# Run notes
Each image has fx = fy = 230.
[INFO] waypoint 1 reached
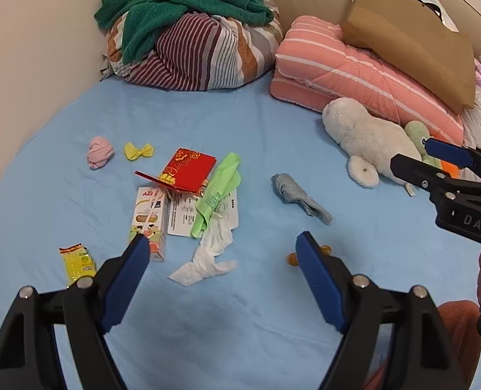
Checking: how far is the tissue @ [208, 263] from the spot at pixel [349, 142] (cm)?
38.2 cm.
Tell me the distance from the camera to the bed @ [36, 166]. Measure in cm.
40.2 cm.
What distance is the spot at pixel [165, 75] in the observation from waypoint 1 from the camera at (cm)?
55.2 cm.
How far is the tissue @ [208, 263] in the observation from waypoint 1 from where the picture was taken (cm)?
30.8 cm.
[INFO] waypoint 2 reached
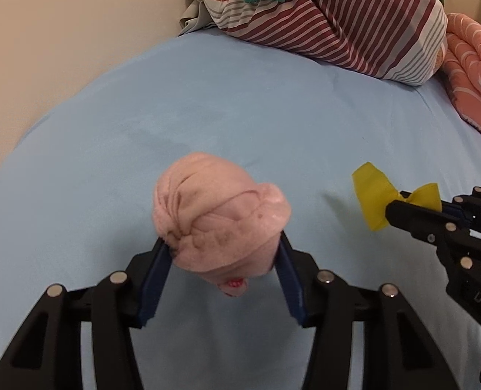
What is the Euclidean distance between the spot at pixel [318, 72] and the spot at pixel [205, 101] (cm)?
18.3 cm.
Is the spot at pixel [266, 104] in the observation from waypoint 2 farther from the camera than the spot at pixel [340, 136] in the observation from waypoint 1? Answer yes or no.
No.
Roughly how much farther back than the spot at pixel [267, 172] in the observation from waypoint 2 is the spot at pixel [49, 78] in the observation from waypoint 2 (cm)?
4.2 cm.
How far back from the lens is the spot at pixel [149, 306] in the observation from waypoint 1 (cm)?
28.4 cm.
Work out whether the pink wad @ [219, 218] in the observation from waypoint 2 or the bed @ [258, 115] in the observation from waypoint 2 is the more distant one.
The bed.
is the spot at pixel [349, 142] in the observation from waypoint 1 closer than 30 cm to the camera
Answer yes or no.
No.
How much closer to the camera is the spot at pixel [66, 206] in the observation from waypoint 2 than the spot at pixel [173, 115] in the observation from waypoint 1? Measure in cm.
36.3 cm.
